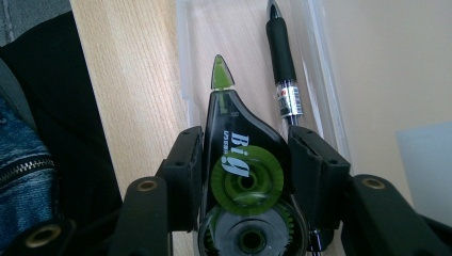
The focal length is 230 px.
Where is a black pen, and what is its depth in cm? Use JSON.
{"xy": [291, 111], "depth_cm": 12.3}
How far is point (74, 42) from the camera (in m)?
0.243
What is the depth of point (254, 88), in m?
0.136
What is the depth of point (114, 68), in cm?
14.6
